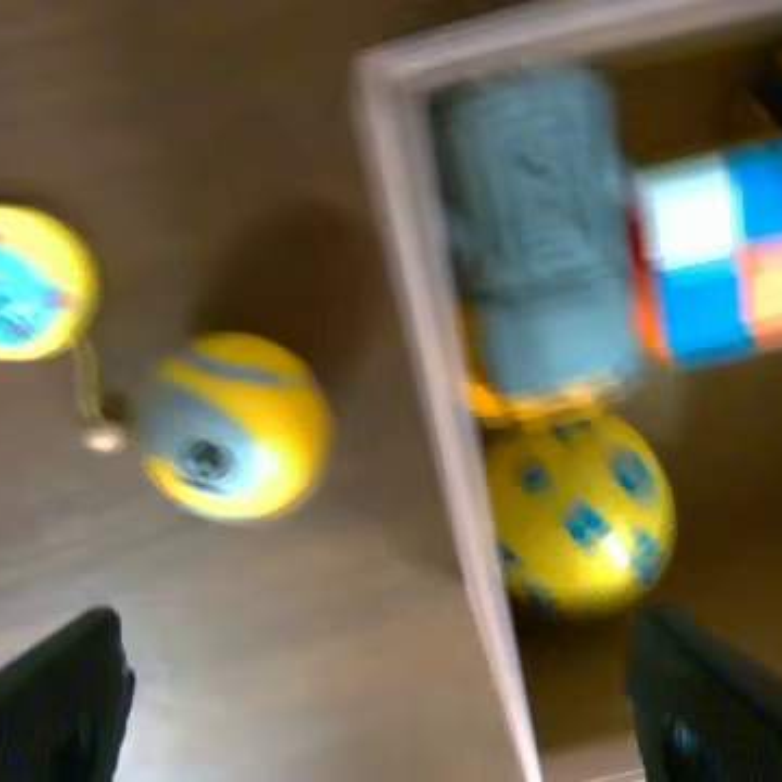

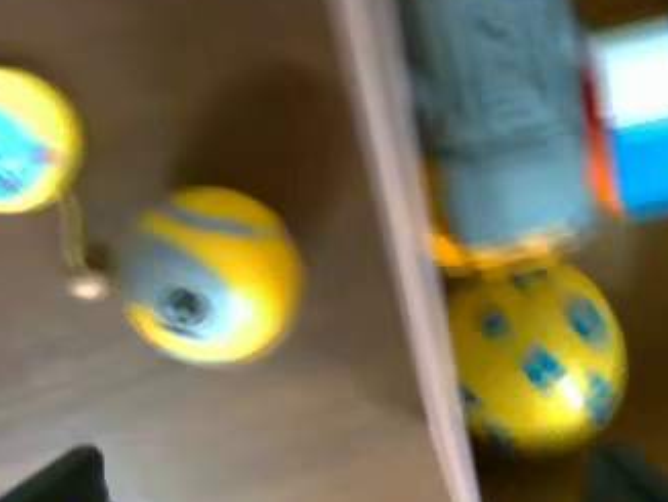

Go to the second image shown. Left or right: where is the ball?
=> left
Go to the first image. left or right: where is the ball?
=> left
